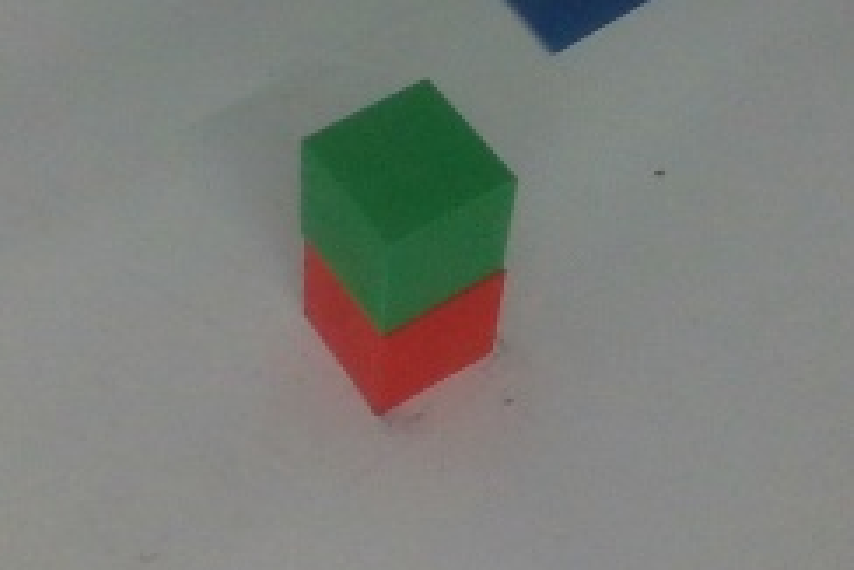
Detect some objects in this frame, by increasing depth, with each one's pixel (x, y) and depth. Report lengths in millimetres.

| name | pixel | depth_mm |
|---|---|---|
| green cube | [404, 201] | 482 |
| red cube | [390, 368] | 527 |

